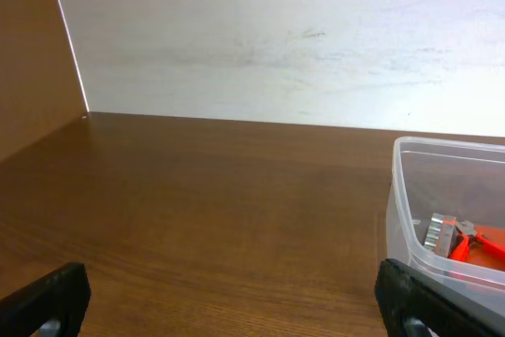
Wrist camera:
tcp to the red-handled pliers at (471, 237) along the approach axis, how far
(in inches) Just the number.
7.2
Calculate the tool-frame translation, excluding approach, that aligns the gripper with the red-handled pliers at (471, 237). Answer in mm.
249 right, 131 down
